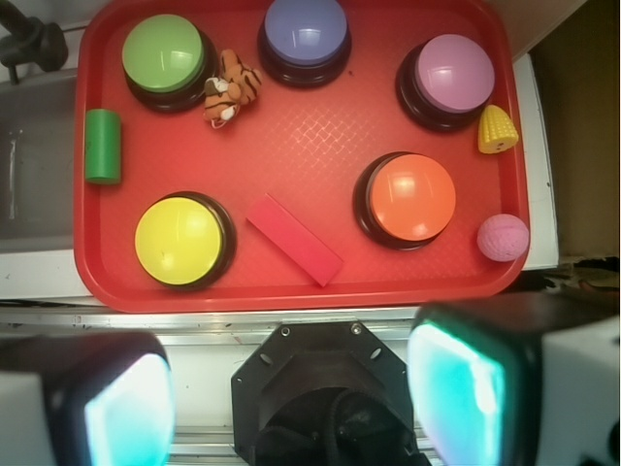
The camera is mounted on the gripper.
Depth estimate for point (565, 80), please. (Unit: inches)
Around 11.2 inches.
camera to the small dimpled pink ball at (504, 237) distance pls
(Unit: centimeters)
26.0 centimeters from the camera.
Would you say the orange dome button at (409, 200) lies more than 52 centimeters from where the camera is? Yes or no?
No.
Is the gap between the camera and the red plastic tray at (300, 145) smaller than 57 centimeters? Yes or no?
Yes.
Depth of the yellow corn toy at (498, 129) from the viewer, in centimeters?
It's 27.5 centimeters away.
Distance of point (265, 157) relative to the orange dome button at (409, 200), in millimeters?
Close to 134 millimeters.
